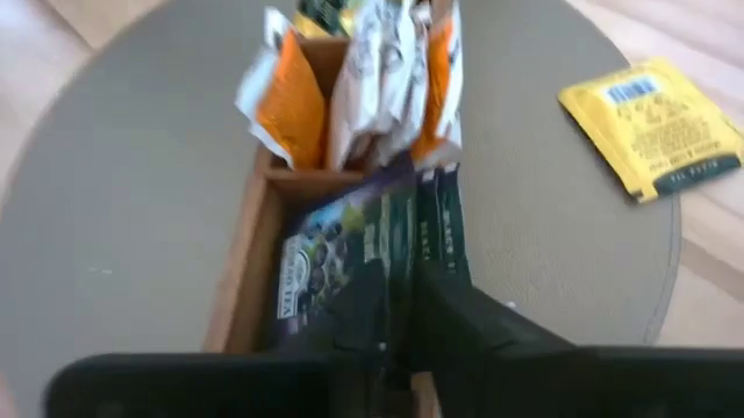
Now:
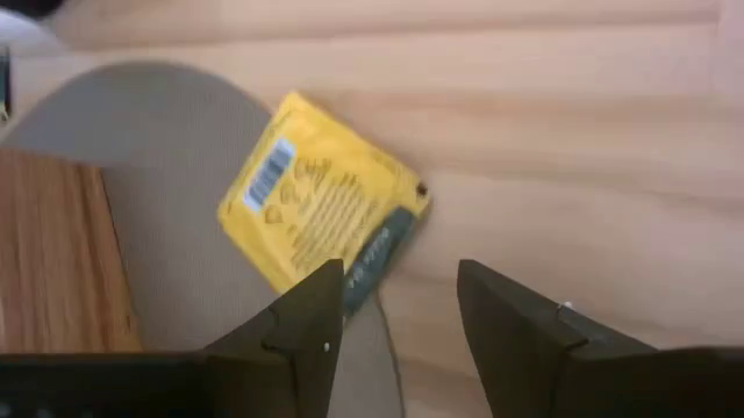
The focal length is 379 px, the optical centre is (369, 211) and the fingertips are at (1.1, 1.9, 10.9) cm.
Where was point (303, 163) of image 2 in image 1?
[665, 97]
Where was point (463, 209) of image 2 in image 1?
out of view
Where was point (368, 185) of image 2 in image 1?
[715, 132]
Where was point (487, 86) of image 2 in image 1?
out of view
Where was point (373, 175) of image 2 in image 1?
[721, 129]
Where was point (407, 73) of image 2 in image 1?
out of view
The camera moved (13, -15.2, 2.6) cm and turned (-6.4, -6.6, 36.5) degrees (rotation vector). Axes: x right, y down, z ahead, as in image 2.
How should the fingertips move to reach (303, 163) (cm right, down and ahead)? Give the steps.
Match in image 1: (665, 97)
Lens distortion: small
With the camera's turn undone = (665, 97) rotated by (6.4, 6.6, -36.5) degrees = (597, -159)
Disparity in y = -159 - 163 = -322 px
Pixels from centre = -159 - 211 = -370 px
Depth = (focal length · move down - pixels from centre · move ahead) / disparity = (379 · (-15.2) - (-370) · 2.6) / (-322) = (-5760.8 - (-962)) / (-322) = -4798.8 / (-322) = 14.9 cm
Right of the camera = (x - centre x) · depth / focal length = (303 - 369) · 14.9 / 379 = -2.6 cm
Down from the camera = (y - centre y) · depth / focal length = (163 - 211) · 14.9 / 379 = -1.9 cm
From the fingertips = (right, down, depth) - fingertips = (-2.6, -1.9, 14.9) - (1.1, 1.9, 10.9) = (-3.7, -3.8, 4.0) cm
Would the fingertips close on that exact spot? no
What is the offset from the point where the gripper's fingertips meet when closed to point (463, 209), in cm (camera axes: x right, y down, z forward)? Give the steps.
Match in image 1: out of view, so can't triangulate
Depth by eye ≈ 12.5 cm
Right of the camera = (x - centre x) · depth / focal length = (463 - 369) · 12.5 / 379 = 3.1 cm
Down from the camera = (y - centre y) · depth / focal length = (209 - 211) · 12.5 / 379 = -0.1 cm
From the fingertips = (right, down, depth) - fingertips = (3.1, -0.1, 12.5) - (1.1, 1.9, 10.9) = (2.0, -2.0, 1.6) cm
Would the fingertips close on that exact spot? no
